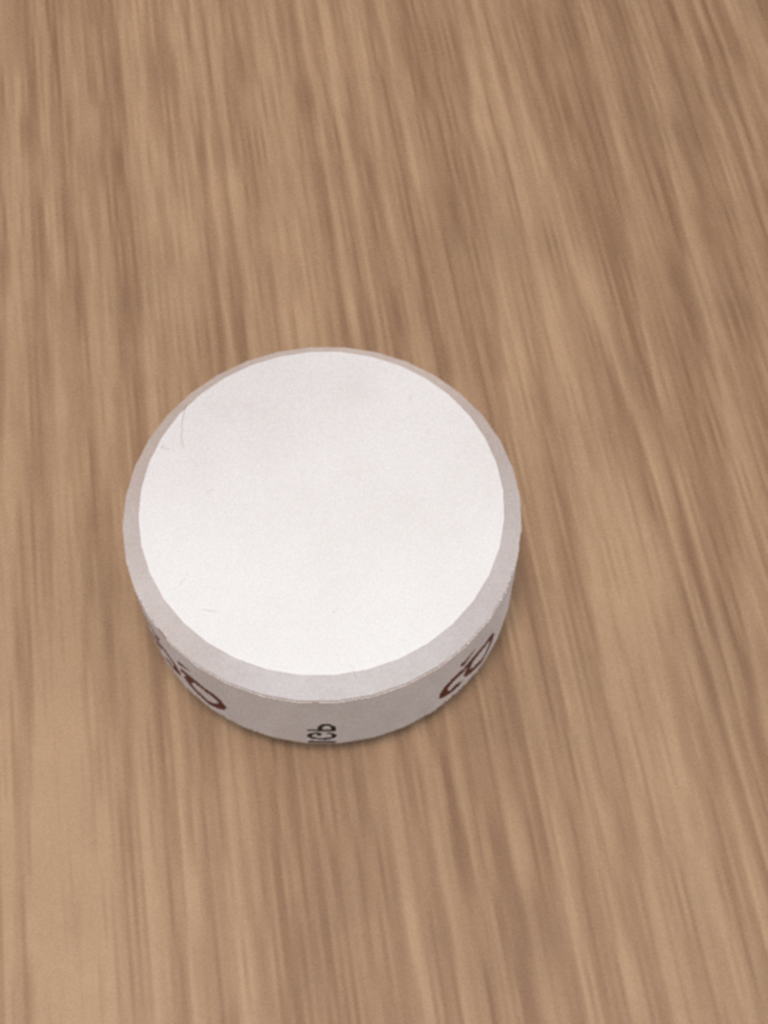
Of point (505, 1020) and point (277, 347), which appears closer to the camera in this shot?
point (505, 1020)

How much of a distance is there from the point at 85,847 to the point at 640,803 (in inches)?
4.68

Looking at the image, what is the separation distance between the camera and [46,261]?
373 millimetres

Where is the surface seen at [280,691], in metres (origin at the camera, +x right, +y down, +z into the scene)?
(-0.021, 0.036, 0.284)

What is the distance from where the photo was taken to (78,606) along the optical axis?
0.33 meters

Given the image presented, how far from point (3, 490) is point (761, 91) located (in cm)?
23.5

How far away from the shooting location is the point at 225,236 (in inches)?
14.82

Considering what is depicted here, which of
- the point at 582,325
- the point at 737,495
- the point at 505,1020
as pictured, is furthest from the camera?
the point at 582,325

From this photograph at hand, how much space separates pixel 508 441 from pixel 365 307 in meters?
0.05

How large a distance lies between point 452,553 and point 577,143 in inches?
5.97

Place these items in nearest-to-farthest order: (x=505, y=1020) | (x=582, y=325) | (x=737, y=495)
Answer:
(x=505, y=1020) → (x=737, y=495) → (x=582, y=325)

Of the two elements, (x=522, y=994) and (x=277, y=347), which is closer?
(x=522, y=994)

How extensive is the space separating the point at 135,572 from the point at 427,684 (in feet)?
0.21

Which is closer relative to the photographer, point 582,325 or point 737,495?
point 737,495

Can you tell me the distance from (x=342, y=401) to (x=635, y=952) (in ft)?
0.43

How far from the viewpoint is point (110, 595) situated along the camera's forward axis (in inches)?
12.93

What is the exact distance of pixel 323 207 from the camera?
0.38 meters

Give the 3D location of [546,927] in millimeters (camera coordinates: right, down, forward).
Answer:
(34, 86, 293)

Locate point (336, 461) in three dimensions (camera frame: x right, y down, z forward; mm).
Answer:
(-10, -11, 304)

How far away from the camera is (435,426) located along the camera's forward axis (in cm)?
30.8

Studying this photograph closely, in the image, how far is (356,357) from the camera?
31.7 cm

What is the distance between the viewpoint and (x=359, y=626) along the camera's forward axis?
0.29 m

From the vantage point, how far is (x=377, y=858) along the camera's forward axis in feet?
0.98
